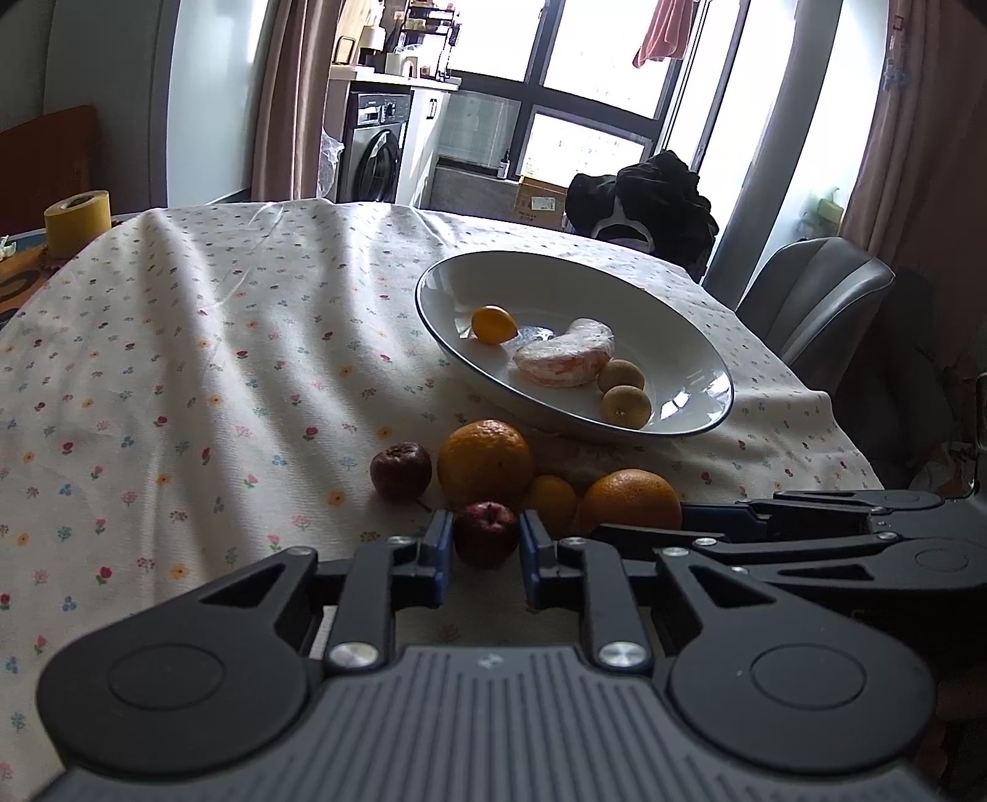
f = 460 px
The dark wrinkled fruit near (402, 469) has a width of 0.026 meters.
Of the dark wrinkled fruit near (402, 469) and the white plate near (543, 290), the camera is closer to the dark wrinkled fruit.
